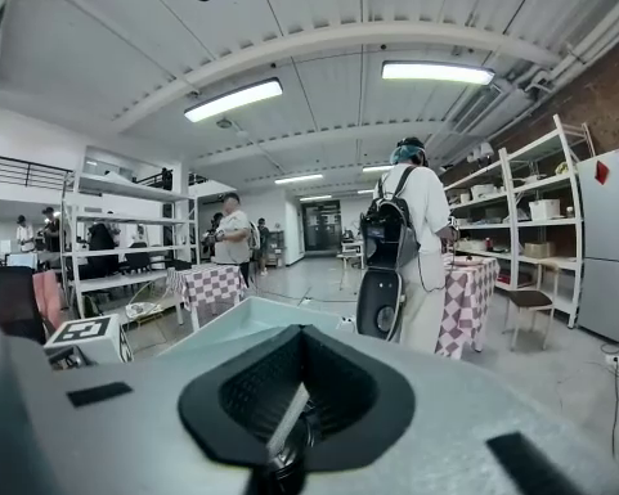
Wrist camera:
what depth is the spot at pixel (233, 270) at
2.03 m
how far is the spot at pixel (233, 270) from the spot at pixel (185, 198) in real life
2.29 m
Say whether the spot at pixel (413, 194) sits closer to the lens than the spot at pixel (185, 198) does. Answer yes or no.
Yes
